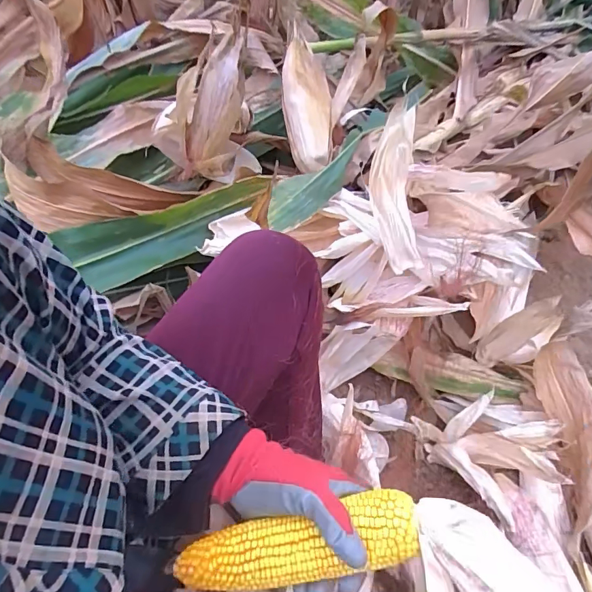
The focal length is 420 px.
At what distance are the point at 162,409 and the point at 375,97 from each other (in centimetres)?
95.6

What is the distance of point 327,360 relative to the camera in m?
0.738

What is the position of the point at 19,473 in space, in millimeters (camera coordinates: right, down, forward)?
(-155, 99, 241)

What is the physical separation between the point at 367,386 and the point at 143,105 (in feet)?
2.363

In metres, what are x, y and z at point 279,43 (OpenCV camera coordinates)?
(-0.042, -0.667, 1.105)

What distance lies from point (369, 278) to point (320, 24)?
0.698 metres

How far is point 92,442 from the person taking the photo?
0.963 feet

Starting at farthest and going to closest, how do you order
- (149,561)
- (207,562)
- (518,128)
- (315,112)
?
(518,128) > (315,112) > (149,561) > (207,562)

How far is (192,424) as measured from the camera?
361 millimetres

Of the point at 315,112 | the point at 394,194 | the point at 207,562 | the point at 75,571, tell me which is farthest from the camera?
the point at 315,112

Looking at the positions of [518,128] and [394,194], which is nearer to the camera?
[394,194]

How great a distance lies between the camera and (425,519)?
1.071 ft

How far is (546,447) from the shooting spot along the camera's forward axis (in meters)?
0.686

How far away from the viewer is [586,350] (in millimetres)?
954

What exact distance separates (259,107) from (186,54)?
0.268 meters

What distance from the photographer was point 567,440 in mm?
667

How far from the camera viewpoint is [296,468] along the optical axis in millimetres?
352

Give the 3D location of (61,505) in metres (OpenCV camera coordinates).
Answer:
(-0.142, 0.127, 0.260)

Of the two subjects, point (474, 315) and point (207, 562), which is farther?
point (474, 315)

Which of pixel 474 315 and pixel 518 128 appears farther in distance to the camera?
pixel 518 128

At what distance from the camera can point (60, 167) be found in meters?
0.673

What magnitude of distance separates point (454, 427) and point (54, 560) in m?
0.645

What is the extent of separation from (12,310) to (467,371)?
745 millimetres
